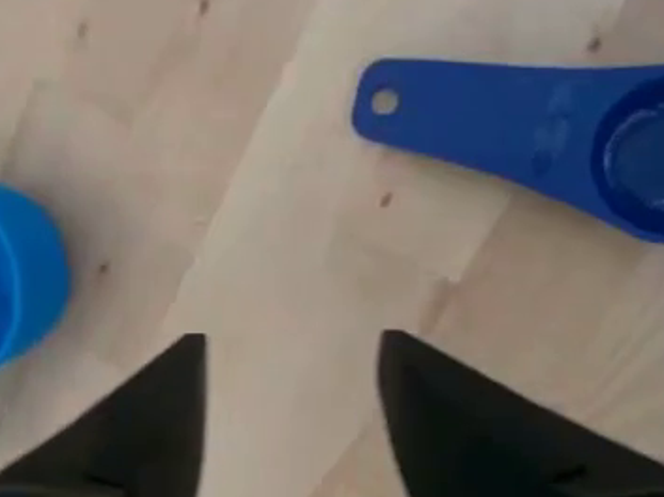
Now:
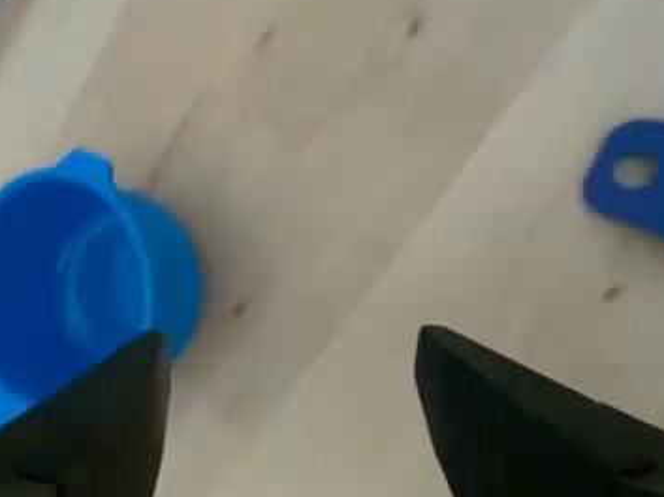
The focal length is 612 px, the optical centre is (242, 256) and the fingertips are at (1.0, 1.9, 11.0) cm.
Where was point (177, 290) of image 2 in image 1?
[46, 268]
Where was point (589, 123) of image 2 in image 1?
[348, 67]
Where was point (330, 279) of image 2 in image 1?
[173, 227]
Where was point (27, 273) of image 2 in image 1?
out of view
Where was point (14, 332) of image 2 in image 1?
out of view
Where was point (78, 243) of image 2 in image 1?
out of view
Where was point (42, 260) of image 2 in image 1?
out of view
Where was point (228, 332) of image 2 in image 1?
[97, 291]
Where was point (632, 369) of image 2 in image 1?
[411, 255]
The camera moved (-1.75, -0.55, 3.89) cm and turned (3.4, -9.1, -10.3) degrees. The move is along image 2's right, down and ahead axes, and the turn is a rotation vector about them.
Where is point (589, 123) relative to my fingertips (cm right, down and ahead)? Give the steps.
In image 1: (348, 67)
Lens distortion: small
Corrected for the turn = (348, 67) rotated by (-3.4, 9.1, 10.3) degrees = (479, 130)
Shift in x = 479 - 589 = -110 px
Pixels from centre = 479 - 242 = 237 px
Depth = (focal length * move right - pixels from centre * move ahead) / shift = (612 * (-1.75) - 237 * 3.89) / (-110) = (-1071 - 921.93) / (-110) = -1992.93 / (-110) = 18.1 cm
Right of the camera: about 10.4 cm
Down from the camera: about -4.0 cm
Offset = (right, down, depth) - fingertips = (10.4, -4.0, 18.1) - (1.0, 1.9, 11.0) = (9.4, -5.9, 7.1) cm
Would the fingertips close on that exact spot? no
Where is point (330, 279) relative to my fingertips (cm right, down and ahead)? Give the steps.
In image 1: (173, 227)
Lens distortion: small
Corrected for the turn = (173, 227) rotated by (-3.4, 9.1, 10.3) degrees = (273, 260)
Shift in x = 273 - 330 = -57 px
Pixels from centre = 273 - 242 = 31 px
Depth = (focal length * move right - pixels from centre * move ahead) / shift = (612 * (-1.75) - 31 * 3.89) / (-57) = (-1071 - 120.59) / (-57) = -1191.59 / (-57) = 20.9 cm
Right of the camera = (x - centre x) * depth / focal length = (330 - 242) * 20.9 / 612 = 3.0 cm
Down from the camera = (y - centre y) * depth / focal length = (279 - 256) * 20.9 / 612 = 0.8 cm
Offset = (right, down, depth) - fingertips = (3.0, 0.8, 20.9) - (1.0, 1.9, 11.0) = (2.0, -1.1, 9.9) cm
Would the fingertips close on that exact spot? no
